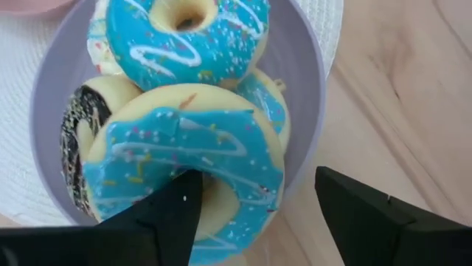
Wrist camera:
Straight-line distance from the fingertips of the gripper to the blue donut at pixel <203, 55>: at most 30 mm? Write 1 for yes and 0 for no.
0
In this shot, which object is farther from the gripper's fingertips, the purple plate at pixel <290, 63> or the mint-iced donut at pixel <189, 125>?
The purple plate.
